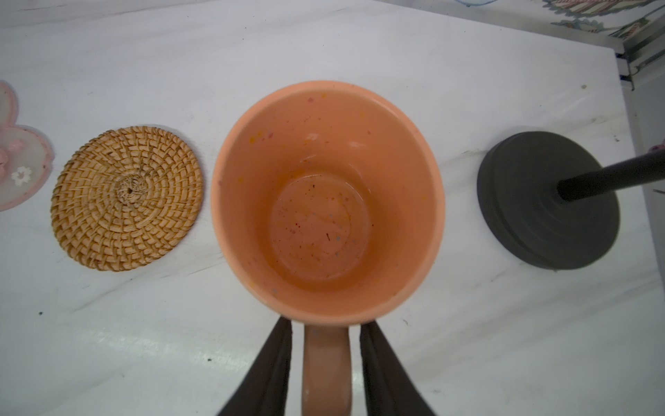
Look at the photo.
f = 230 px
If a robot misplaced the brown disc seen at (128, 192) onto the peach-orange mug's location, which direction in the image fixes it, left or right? left
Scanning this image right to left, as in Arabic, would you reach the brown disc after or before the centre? after
